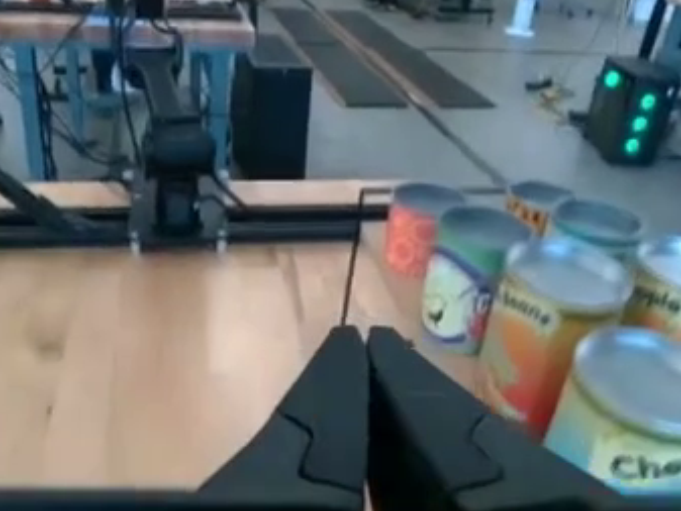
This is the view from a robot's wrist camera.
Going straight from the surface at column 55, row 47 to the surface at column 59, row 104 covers 1.19 meters.
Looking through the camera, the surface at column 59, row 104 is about 3.01 meters away.
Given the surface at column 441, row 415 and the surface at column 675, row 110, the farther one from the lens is the surface at column 675, row 110.
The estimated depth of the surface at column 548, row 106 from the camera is 4.67 meters.
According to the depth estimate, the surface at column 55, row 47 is 1.93 meters from the camera.
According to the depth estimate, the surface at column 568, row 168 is 3.79 meters from the camera.
